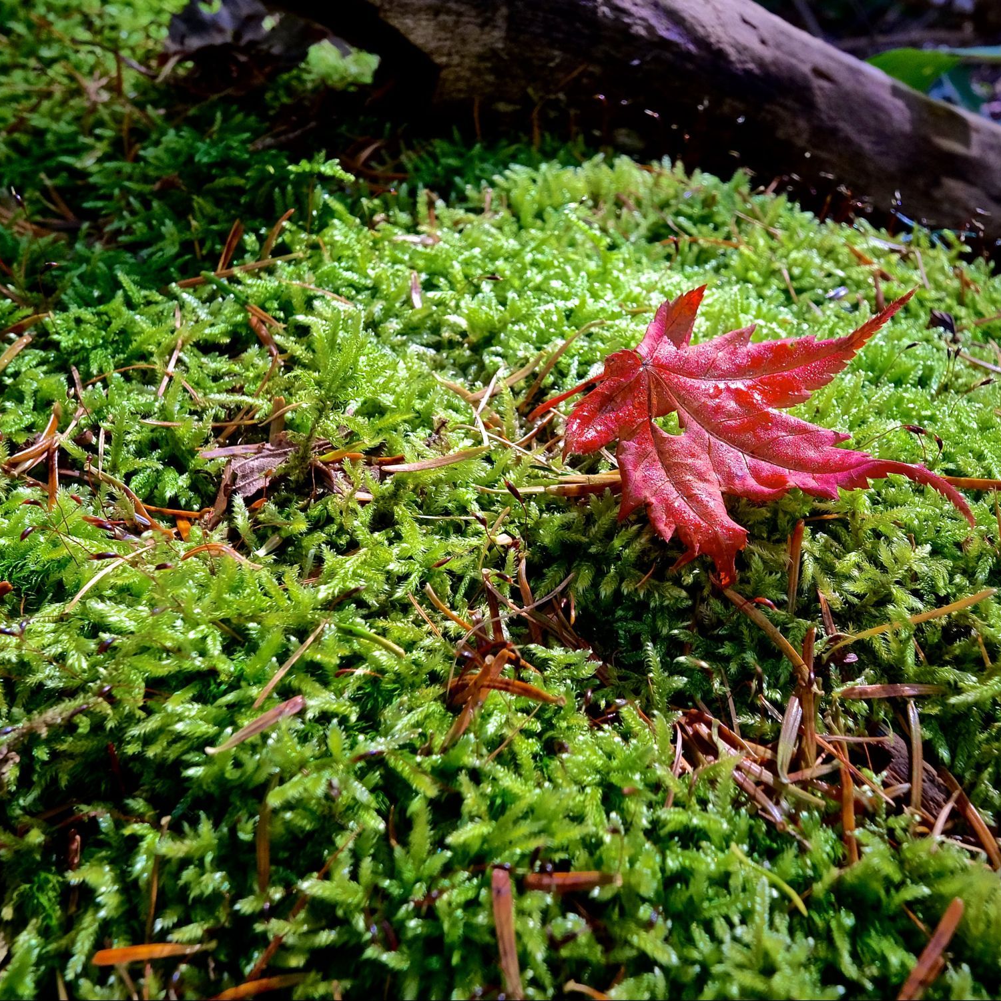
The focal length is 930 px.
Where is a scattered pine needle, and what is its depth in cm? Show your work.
Pixel: (920, 616)
Endpoints: (828, 651), (996, 591)
Size in the image = √((996 - 828)² + (651 - 591)²) = 178 px
Actual size ≈ 2.4 cm
Depth = focal length × actual size / size in the image = 930 × 2.4 / 178 = 12.5 cm
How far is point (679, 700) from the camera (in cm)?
12.5
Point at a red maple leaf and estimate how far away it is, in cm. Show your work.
Pixel: (723, 426)
Endpoints: (566, 422), (963, 498)
Size in the image = √((963 - 566)² + (498 - 422)²) = 404 px
Actual size ≈ 5.5 cm
Depth = focal length × actual size / size in the image = 930 × 5.5 / 404 = 12.7 cm
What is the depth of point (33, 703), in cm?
11.3
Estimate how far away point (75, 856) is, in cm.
10.6
